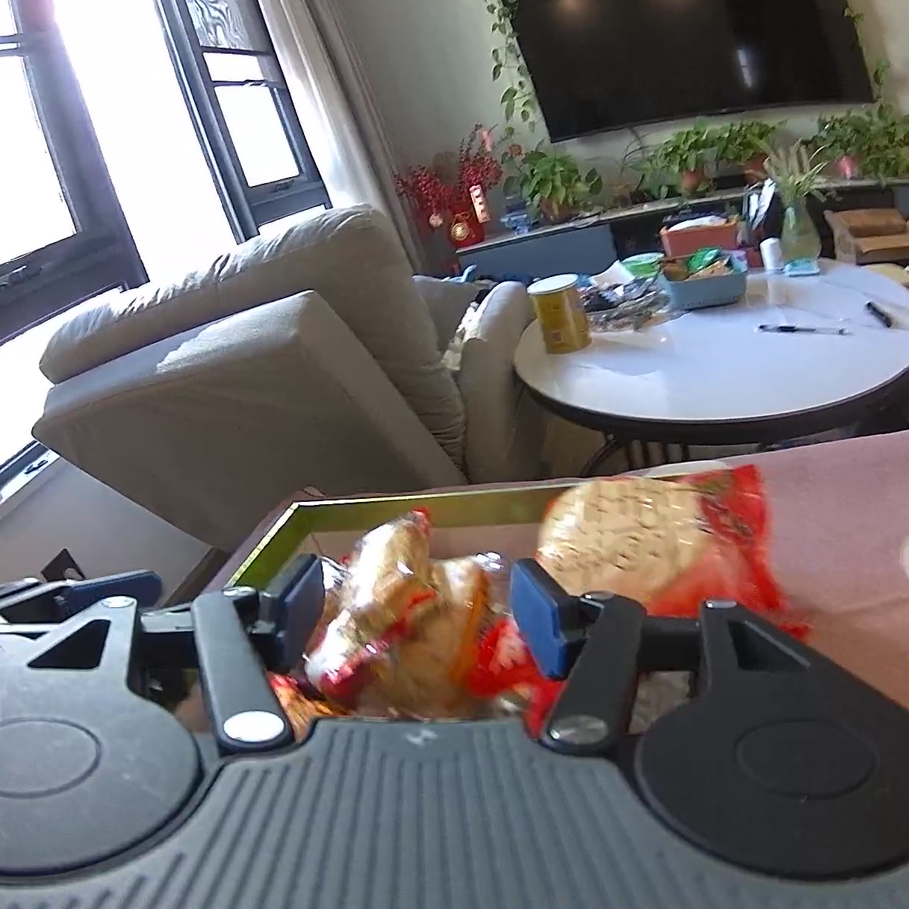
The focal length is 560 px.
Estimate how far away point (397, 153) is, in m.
2.24
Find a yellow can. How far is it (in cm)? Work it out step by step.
Pixel: (554, 296)
Edge pixels: (551, 277), (570, 353)
Span in pixels = √((570 − 551)² + (353 − 277)²) = 78 px
Physical span ≈ 12.6 cm
Depth = focal length × physical span / span in pixels = 560 × 12.6 / 78 = 90.5 cm
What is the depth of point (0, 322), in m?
0.92
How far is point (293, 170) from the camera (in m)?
2.04
